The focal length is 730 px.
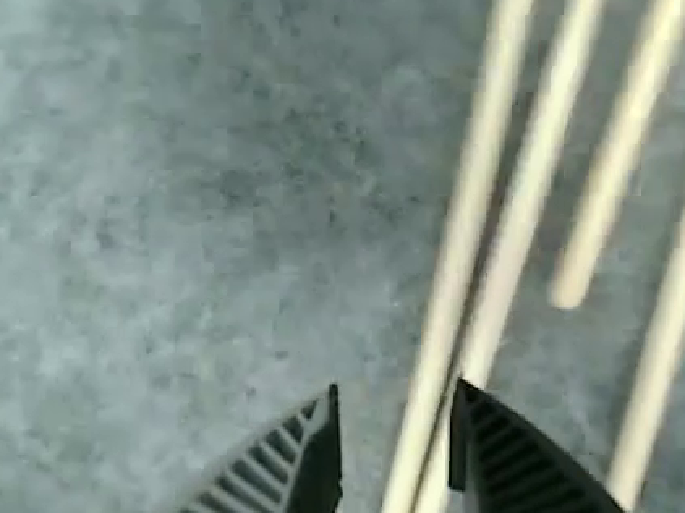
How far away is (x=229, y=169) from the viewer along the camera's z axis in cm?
15.1

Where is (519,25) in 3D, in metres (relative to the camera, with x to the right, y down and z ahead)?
(0.033, -0.043, 0.137)

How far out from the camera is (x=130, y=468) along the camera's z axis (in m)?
0.17

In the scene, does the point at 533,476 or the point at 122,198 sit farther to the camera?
the point at 122,198

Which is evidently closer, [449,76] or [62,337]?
[449,76]

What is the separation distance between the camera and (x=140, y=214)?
156 millimetres

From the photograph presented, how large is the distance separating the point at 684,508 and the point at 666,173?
69mm

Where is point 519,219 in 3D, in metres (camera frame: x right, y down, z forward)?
(0.034, -0.007, 0.141)

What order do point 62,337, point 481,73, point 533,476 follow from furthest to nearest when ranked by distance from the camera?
point 62,337 → point 481,73 → point 533,476

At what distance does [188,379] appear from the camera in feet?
0.52

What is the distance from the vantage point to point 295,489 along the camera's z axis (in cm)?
9.8

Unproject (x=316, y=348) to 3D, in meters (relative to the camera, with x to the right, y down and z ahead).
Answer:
(-0.005, 0.019, 0.153)

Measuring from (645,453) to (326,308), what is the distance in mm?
72

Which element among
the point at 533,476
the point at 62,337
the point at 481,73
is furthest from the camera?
the point at 62,337

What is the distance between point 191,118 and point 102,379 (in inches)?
2.35

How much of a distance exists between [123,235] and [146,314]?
0.02 meters

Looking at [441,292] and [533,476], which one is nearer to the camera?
[533,476]

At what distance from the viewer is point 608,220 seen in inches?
5.46

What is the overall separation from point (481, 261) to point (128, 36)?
8.3cm

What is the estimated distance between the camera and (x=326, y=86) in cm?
14.6

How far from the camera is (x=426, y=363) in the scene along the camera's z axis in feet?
0.48

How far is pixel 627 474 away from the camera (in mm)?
143
